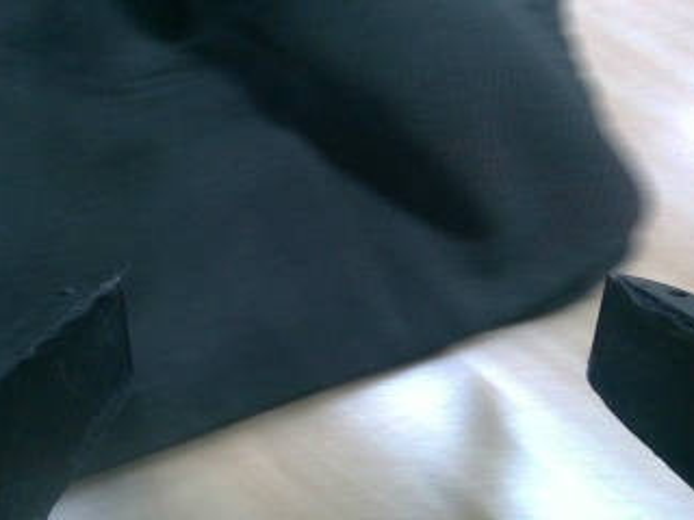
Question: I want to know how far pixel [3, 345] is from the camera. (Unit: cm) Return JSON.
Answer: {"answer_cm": 5.9}

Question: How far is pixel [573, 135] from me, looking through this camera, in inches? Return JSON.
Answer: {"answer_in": 6.3}

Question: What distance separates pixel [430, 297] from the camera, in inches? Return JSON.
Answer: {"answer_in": 5.6}

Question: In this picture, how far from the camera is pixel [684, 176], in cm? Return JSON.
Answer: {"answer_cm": 16.6}

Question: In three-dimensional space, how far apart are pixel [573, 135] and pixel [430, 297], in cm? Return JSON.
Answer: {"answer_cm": 7.4}

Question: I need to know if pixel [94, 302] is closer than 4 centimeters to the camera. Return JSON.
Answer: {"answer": false}

